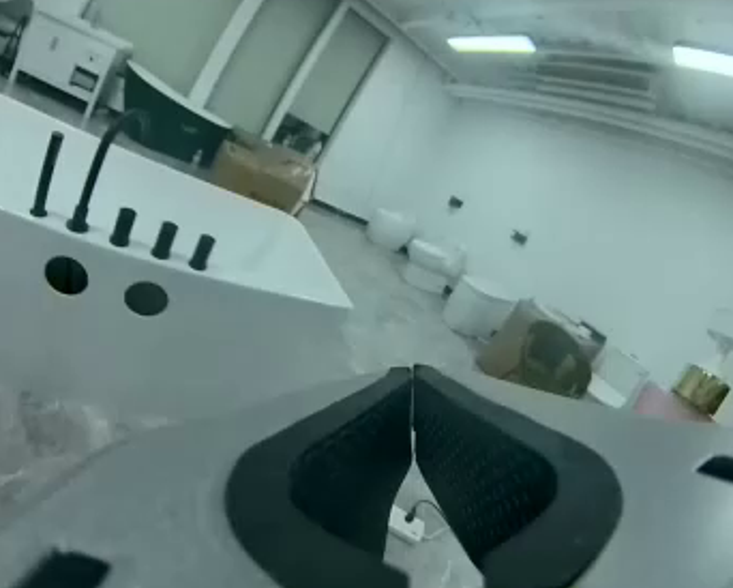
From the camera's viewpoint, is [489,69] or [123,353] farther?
[489,69]

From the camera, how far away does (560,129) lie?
3.116 meters

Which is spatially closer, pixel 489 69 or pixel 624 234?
pixel 624 234

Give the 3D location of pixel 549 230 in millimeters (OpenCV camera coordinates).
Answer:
(2022, -627, 3200)

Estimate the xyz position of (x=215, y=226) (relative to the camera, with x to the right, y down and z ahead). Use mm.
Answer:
(-705, -287, 1424)

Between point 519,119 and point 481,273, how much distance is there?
2156 mm

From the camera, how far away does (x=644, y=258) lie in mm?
2427

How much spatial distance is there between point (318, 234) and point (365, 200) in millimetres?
1620

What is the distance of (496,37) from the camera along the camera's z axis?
227.1 centimetres

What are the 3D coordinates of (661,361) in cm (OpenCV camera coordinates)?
(252.2, 75.3, 226.1)

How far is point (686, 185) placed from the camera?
208.2cm

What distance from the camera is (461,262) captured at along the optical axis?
3.809 m

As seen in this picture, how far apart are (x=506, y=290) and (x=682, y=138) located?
237.6 cm

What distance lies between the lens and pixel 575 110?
2.624m

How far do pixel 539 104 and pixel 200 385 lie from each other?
402.5 centimetres

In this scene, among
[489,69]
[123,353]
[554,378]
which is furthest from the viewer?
[489,69]

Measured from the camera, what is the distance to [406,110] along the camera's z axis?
14.081ft

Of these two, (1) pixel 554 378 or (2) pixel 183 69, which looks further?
(2) pixel 183 69

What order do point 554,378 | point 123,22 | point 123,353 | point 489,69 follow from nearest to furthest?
point 123,353 → point 554,378 → point 123,22 → point 489,69

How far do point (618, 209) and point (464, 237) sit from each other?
193.2cm

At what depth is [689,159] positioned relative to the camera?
203.6cm

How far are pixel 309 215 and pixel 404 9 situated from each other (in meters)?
3.089

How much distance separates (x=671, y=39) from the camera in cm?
127.4
